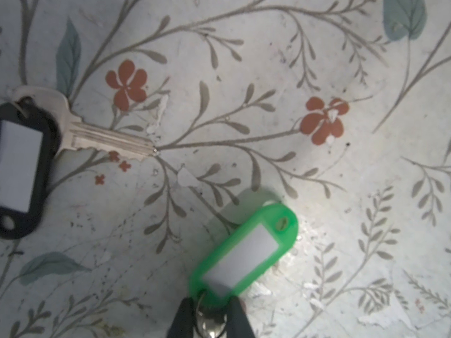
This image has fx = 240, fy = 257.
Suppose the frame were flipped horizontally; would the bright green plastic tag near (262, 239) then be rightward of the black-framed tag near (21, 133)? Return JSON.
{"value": "no"}

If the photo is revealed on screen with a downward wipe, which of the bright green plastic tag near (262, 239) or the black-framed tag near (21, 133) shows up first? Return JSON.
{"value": "the black-framed tag"}

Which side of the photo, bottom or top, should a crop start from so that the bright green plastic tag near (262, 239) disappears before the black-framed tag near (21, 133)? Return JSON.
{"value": "bottom"}

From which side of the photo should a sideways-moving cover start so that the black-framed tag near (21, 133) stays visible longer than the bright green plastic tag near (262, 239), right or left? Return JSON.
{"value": "right"}

